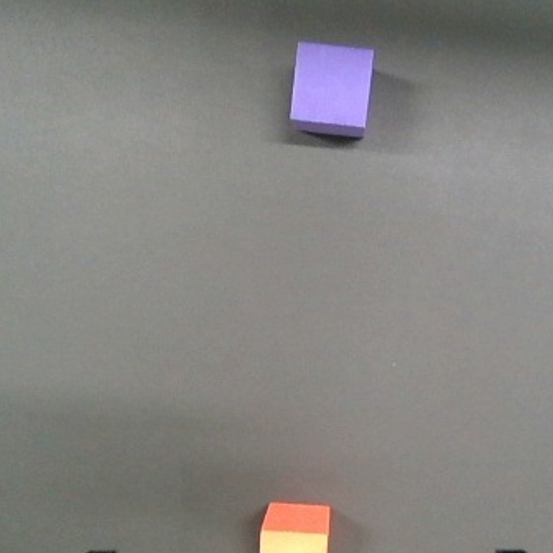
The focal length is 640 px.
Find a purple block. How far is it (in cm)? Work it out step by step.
Position in the image: (334, 74)
Edge pixels: (326, 134), (336, 46)
Span in the image = √((336 - 326)² + (134 - 46)²) = 89 px
Real span ≈ 6.7 cm
Distance from the camera = focal length · real span / span in the image = 640 · 6.7 / 89 = 48.2 cm
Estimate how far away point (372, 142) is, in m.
0.567
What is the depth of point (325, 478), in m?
0.624
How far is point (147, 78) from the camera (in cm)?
56.3
